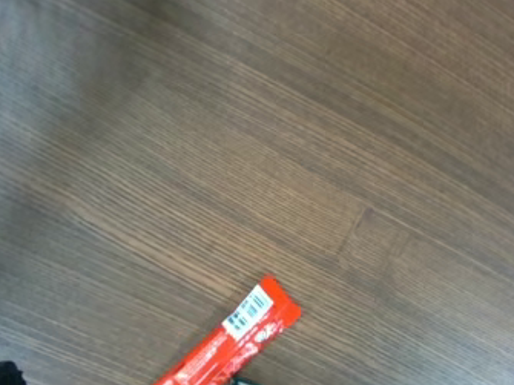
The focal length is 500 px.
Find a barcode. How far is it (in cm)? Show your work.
Pixel: (257, 302)
Opposite edges: (230, 334), (265, 295)
Apparent size = sqrt((265 - 230)^2 + (334 - 295)^2) = 52 px
Actual size ≈ 3.2 cm
Distance = focal length * actual size / apparent size = 500 * 3.2 / 52 = 30.8 cm
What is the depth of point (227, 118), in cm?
31.3
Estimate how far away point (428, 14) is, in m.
0.34
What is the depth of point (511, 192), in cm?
35.7
